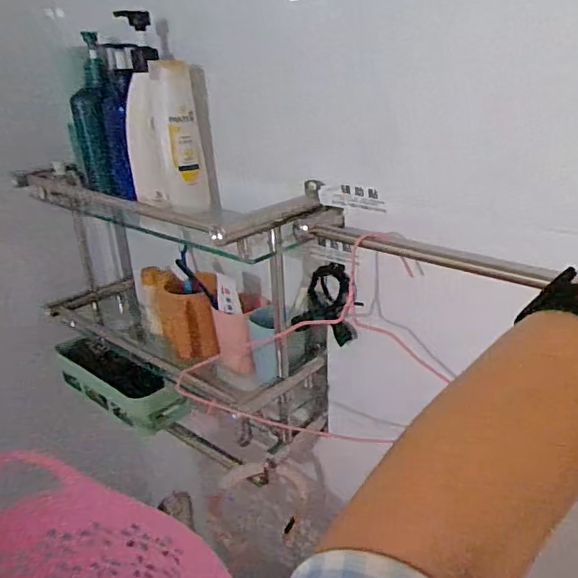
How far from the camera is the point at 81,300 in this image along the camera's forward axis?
36.94 inches

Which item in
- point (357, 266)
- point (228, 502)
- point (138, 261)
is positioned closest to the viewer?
point (357, 266)

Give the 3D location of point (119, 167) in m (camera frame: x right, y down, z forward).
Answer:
(-0.248, -0.180, 0.821)

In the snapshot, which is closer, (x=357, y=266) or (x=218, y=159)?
(x=357, y=266)

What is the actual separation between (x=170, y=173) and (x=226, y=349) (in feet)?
0.821

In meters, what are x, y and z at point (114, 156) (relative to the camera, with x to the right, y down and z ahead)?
(-0.252, -0.193, 0.809)

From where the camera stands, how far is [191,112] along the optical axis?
2.223 feet

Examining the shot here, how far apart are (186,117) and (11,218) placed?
281mm

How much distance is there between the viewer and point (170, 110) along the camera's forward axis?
0.665 metres

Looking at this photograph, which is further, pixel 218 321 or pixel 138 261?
pixel 138 261

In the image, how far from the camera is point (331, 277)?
0.649 metres

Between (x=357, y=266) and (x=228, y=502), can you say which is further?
(x=228, y=502)

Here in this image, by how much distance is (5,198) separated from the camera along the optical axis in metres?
0.741

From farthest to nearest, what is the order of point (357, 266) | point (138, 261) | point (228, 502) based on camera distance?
point (138, 261)
point (228, 502)
point (357, 266)

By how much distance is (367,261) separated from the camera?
2.003 feet

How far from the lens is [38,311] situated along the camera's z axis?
83.7 centimetres

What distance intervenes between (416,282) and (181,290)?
328mm

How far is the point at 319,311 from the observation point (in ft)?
2.184

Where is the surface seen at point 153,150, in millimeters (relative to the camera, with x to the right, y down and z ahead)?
(-170, -175, 699)

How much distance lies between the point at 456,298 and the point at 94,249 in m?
0.647

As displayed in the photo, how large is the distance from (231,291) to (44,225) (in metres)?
0.324

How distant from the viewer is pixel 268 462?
700 millimetres

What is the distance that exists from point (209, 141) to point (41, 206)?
286 mm
